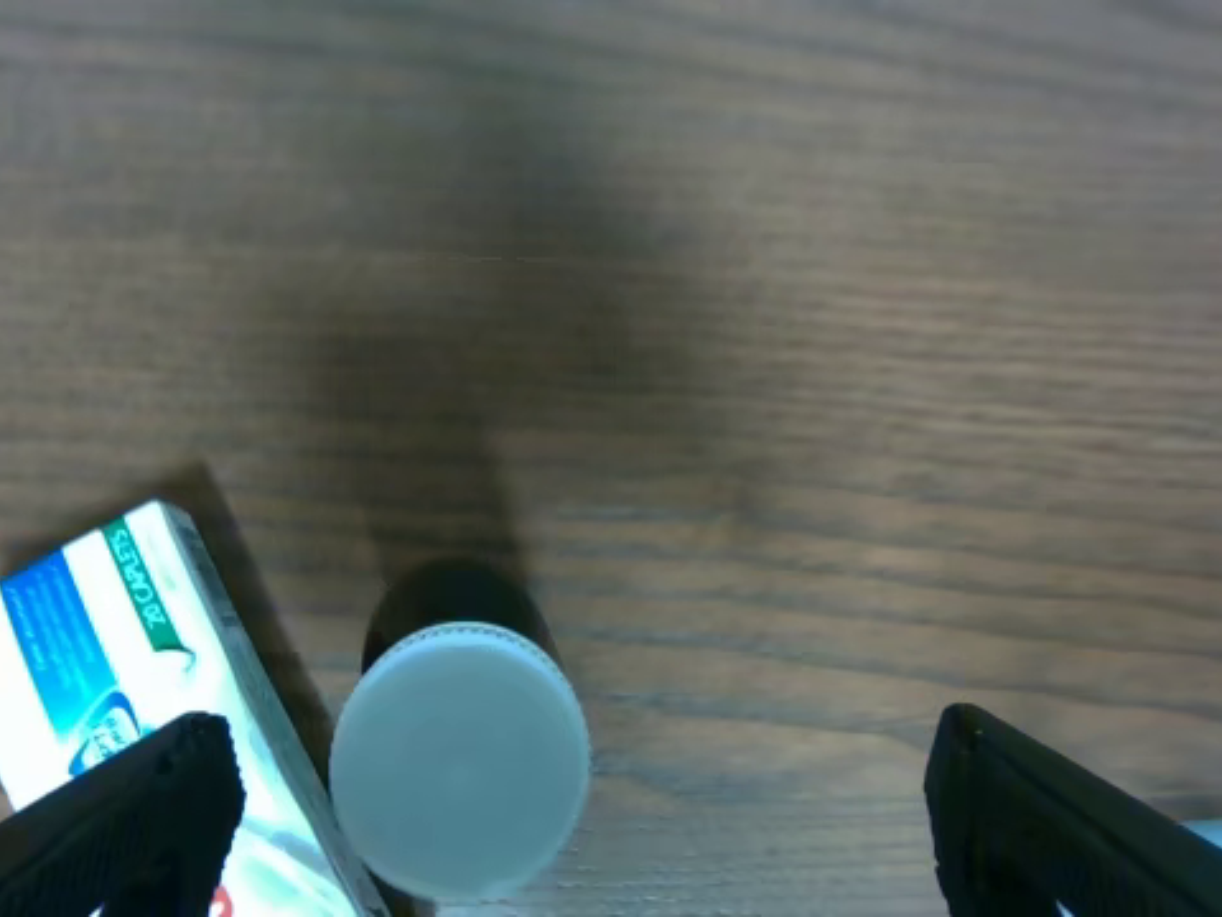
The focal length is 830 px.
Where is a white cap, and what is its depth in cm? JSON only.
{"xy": [459, 742], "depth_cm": 9.0}
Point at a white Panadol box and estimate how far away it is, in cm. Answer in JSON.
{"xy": [95, 648], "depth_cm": 16.6}
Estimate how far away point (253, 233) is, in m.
0.215
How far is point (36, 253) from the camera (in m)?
0.209
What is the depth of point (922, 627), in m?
0.211
